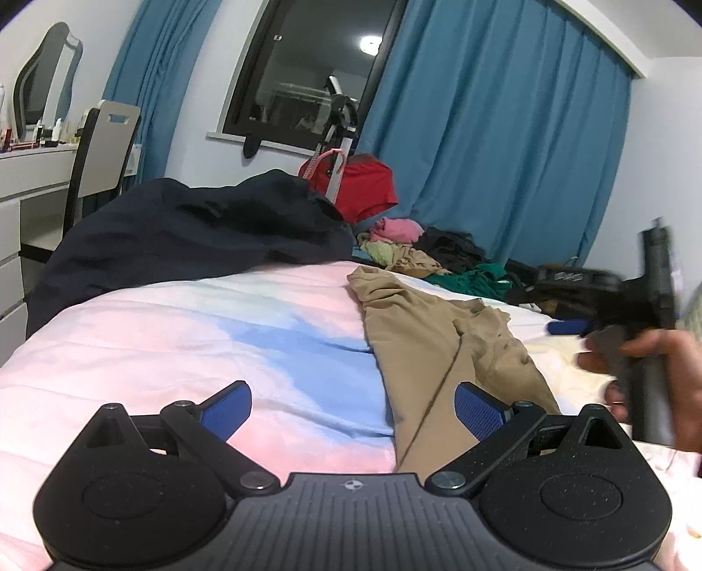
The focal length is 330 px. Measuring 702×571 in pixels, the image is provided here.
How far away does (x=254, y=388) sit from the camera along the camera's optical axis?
261mm

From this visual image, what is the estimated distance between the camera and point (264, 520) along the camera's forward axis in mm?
47

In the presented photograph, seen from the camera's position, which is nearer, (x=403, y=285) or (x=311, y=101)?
(x=403, y=285)

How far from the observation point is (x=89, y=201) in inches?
41.43

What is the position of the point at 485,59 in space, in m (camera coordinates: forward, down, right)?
(1.272, -1.316, 0.691)

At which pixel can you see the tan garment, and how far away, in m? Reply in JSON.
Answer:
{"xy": [443, 343], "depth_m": 0.373}

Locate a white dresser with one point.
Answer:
(26, 175)

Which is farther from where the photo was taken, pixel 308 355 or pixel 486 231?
pixel 486 231

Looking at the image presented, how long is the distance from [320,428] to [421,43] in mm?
1756

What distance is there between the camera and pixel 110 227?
31.4cm

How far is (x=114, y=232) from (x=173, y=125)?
1600 mm

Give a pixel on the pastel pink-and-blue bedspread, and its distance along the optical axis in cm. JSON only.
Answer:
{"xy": [246, 333], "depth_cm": 32.9}

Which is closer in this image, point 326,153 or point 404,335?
point 404,335

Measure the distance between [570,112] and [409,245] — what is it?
56.15 inches

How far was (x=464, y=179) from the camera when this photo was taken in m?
1.537

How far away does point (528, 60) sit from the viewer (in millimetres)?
1273

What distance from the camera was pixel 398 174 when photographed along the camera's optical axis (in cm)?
146.9

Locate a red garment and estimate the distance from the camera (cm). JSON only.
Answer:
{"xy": [368, 188], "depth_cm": 124.0}

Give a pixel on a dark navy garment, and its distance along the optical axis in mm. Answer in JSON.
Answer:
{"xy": [189, 232], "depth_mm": 376}

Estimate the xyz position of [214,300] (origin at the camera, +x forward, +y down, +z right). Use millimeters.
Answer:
(363, -5, -170)

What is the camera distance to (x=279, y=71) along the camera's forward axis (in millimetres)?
1477

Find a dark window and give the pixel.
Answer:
(306, 74)

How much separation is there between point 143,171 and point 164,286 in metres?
1.575
